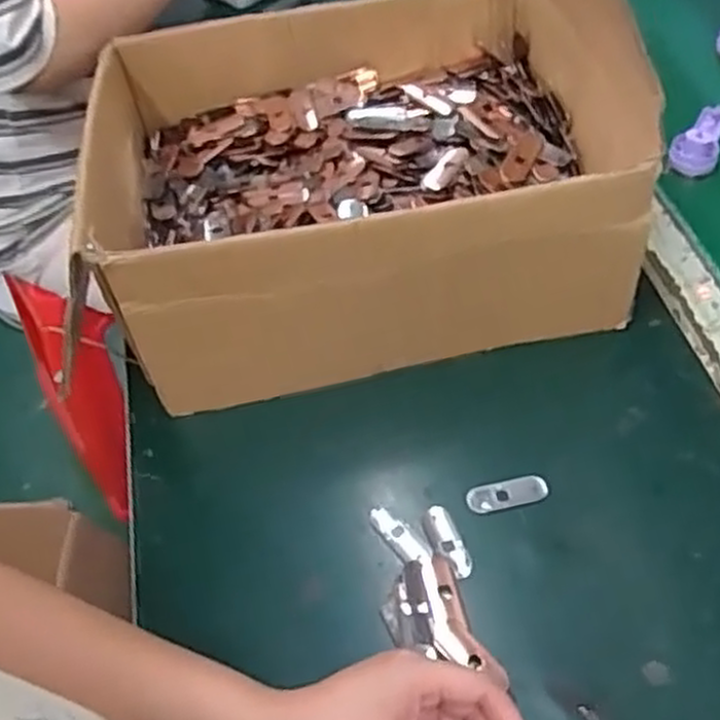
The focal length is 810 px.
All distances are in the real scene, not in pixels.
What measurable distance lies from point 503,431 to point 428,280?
0.11 m

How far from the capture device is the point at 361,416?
21.64 inches

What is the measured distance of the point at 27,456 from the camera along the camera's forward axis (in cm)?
142.3

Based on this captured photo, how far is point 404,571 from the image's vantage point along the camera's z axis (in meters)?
0.47

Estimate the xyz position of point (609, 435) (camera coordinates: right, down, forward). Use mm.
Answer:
(164, 50, 520)

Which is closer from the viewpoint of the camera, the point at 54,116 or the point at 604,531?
the point at 604,531

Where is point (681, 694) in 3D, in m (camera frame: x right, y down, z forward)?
(0.171, 0.178, 0.411)

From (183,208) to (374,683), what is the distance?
407 millimetres

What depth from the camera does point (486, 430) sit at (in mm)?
529

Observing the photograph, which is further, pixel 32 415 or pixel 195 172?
pixel 32 415

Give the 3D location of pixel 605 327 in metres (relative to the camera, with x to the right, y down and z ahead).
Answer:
(0.176, -0.023, 0.573)

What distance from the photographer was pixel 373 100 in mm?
685

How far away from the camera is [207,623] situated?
1.509 feet

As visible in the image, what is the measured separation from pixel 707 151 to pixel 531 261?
0.875 feet

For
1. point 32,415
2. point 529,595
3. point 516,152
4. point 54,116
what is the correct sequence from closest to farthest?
point 529,595
point 516,152
point 54,116
point 32,415

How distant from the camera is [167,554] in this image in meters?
0.49

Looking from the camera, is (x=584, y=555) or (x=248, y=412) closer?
(x=584, y=555)

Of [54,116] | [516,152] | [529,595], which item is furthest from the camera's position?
[54,116]

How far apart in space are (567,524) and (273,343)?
22.2 cm

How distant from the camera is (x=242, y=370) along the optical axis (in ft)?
1.80

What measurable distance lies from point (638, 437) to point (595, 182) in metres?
0.17

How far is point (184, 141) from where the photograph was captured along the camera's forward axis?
68.6 centimetres

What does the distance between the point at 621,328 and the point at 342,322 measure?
0.673 feet
